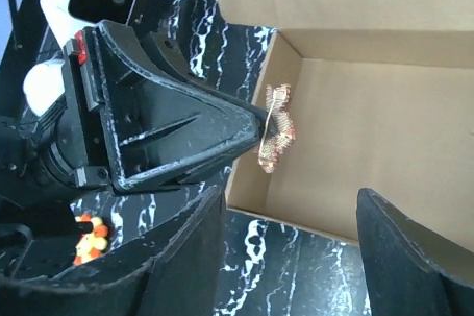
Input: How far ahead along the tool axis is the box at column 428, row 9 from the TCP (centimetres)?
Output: 20.9
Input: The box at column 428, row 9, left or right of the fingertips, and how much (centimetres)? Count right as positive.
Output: 10.9
